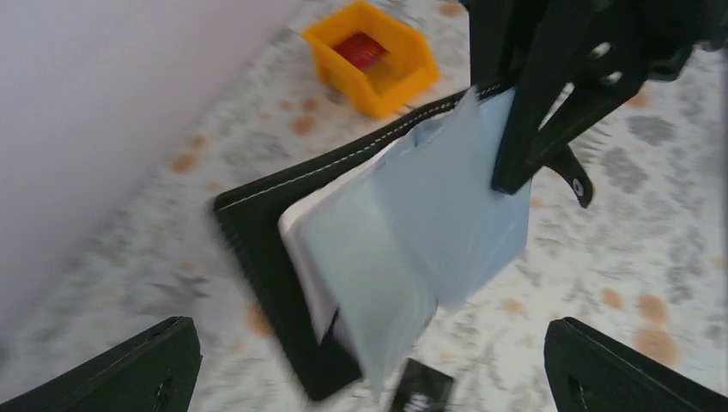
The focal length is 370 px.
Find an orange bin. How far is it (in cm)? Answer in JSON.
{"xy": [362, 17], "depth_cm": 58.4}
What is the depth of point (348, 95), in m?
0.569
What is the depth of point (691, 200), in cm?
44.8
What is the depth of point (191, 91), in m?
0.548
